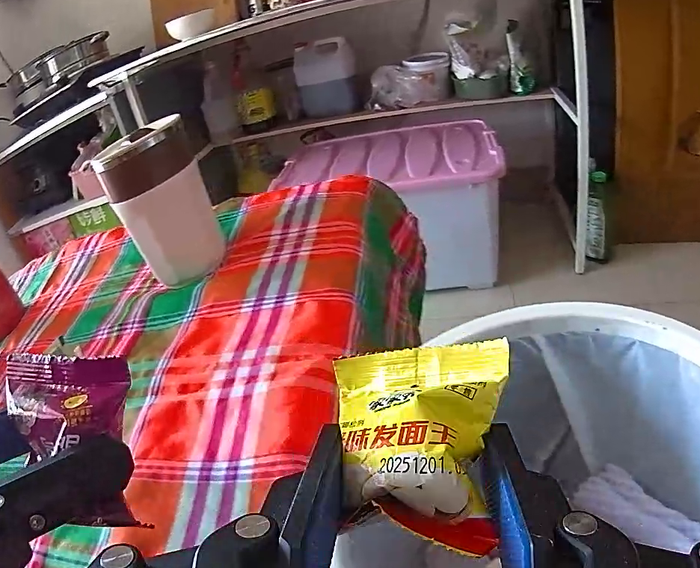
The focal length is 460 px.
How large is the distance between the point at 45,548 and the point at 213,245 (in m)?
0.278

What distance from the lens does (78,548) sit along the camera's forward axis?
194 mm

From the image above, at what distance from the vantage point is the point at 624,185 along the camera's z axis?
3.243ft

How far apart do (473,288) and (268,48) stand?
874mm

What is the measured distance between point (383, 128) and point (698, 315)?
95.4 cm

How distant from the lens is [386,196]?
1.641 ft

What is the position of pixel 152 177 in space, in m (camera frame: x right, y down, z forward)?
(-0.157, -0.085, 0.334)

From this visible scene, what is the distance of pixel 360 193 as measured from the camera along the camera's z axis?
45.9 cm

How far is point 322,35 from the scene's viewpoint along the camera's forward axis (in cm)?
116.9

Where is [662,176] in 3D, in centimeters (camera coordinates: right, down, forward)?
(76.6, -29.2, 94.0)

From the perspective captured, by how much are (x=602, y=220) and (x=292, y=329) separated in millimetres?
928

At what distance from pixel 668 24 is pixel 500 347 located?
108.6cm

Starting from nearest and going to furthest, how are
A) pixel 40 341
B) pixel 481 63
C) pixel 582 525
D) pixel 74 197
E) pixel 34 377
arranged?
pixel 582 525
pixel 34 377
pixel 40 341
pixel 481 63
pixel 74 197

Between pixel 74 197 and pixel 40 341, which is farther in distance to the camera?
pixel 74 197

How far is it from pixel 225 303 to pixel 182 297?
0.051 metres

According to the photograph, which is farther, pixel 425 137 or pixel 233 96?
pixel 233 96

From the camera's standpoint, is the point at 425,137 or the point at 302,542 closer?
the point at 302,542

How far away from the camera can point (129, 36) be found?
1.272 m

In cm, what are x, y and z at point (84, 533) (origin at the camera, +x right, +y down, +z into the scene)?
(-15.7, 13.5, 20.3)

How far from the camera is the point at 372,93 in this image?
1192 mm

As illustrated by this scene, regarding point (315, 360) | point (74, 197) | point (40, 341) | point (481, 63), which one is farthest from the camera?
point (74, 197)

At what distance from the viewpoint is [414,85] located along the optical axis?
42.72 inches

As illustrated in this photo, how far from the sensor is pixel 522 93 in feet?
3.475
